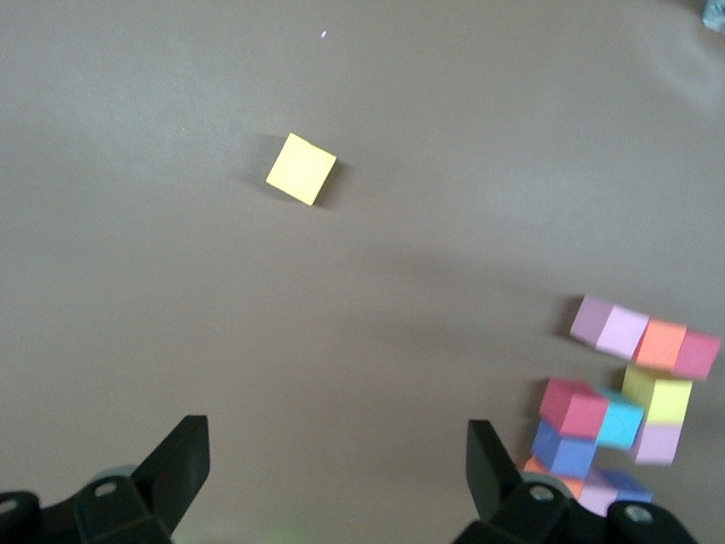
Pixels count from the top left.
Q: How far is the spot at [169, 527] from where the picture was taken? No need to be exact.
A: Approx. 12 cm.
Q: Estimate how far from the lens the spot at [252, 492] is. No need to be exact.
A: Approx. 65 cm.
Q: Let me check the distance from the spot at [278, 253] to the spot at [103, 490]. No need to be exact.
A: Approx. 49 cm.
